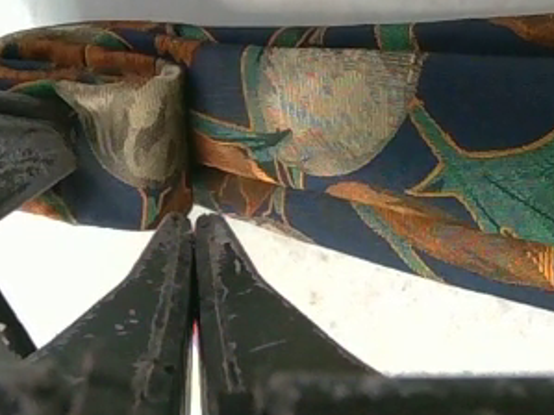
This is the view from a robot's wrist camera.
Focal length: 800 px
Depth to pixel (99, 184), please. About 18.9 cm.
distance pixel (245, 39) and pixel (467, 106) About 5.7 cm apart.
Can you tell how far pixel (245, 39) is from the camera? 17.2 cm from the camera.
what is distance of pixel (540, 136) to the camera It's roughly 12.8 cm from the lens.
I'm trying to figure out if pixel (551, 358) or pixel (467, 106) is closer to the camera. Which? Pixel (467, 106), I think.
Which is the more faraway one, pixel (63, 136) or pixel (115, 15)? Pixel (115, 15), I'd say.
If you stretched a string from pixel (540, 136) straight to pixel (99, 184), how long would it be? I'd say 10.3 cm.
